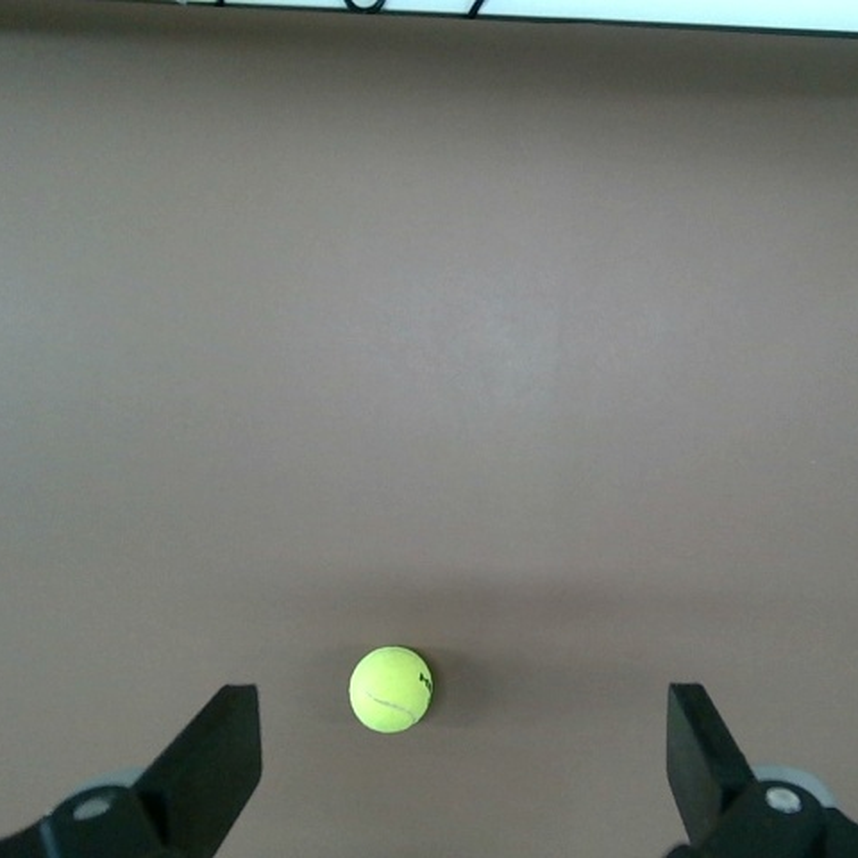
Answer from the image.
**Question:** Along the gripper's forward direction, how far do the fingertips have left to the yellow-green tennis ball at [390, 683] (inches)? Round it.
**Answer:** Looks like 14 in.

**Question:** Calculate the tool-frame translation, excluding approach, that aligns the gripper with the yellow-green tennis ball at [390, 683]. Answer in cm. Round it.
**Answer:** You'd move 8 cm to the left and 16 cm down.

